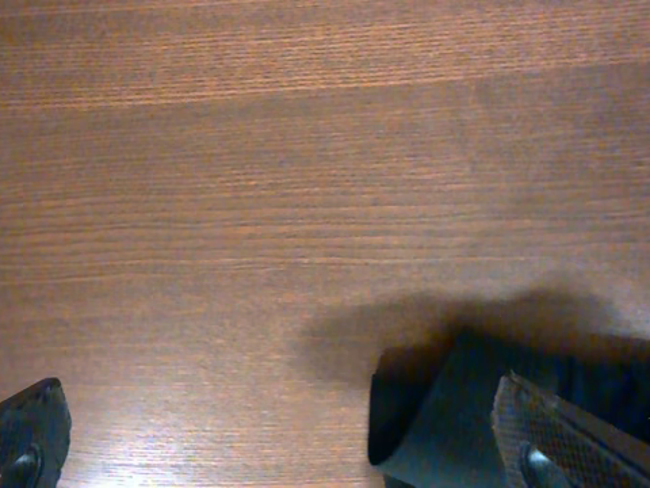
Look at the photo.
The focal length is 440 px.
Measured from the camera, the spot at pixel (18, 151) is 26.0cm away.
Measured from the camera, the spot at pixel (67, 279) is 27.0cm away.
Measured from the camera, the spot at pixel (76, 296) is 27.1cm away.
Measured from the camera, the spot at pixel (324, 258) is 26.9cm away.
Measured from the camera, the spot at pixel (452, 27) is 25.5cm away.
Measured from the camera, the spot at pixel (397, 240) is 26.8cm away.
